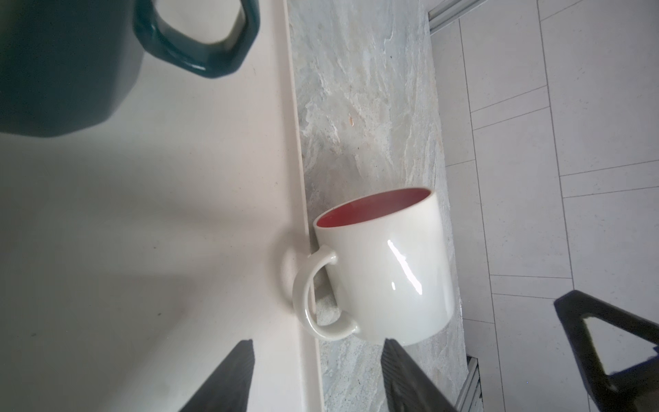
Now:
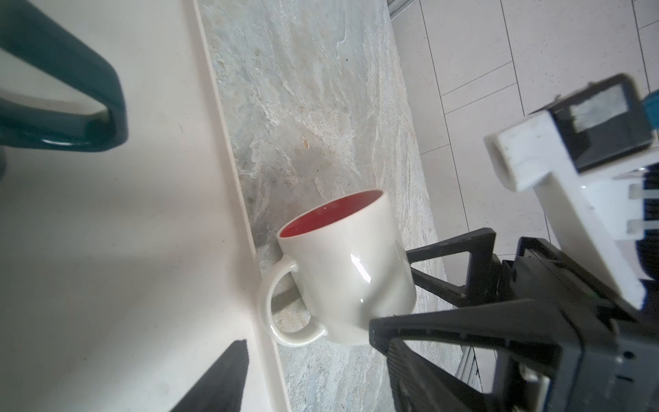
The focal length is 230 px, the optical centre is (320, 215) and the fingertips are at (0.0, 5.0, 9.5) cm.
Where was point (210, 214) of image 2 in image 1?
[268, 154]
